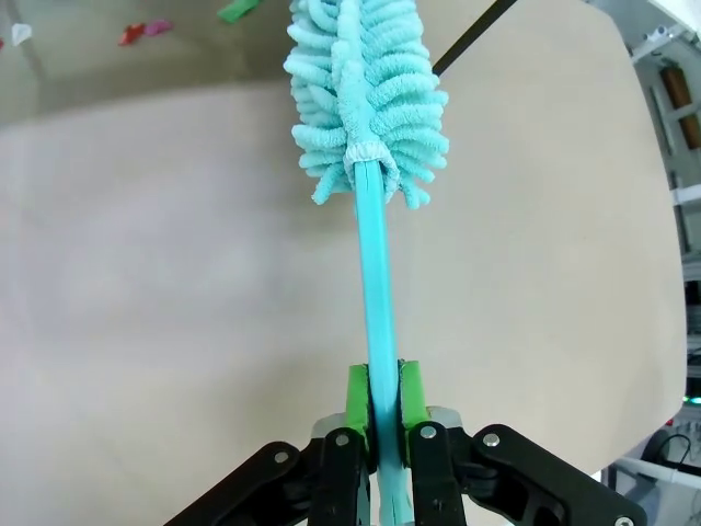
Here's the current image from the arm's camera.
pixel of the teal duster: 367,99
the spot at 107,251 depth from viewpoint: 23.2 cm
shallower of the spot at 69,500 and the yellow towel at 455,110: not visible
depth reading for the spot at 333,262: 27.9 cm
